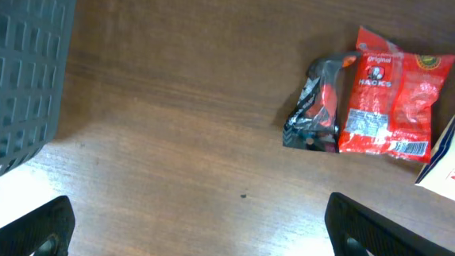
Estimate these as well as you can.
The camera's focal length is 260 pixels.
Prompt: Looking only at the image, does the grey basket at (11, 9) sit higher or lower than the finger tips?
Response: higher

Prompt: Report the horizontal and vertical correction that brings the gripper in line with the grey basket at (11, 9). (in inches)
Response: left 6.6 and up 2.3

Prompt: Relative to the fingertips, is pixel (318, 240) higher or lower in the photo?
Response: lower

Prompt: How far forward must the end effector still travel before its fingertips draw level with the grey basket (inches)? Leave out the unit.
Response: 6.8

